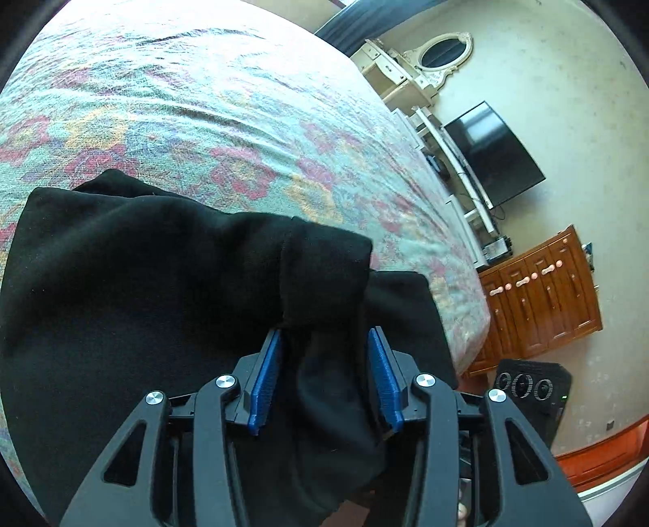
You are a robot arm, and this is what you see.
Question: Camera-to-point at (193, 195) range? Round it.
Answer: ~17 centimetres.

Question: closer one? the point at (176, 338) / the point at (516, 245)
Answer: The point at (176, 338).

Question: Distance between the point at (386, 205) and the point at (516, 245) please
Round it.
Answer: ~159 centimetres.

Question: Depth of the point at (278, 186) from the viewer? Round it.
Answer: ~25 centimetres.

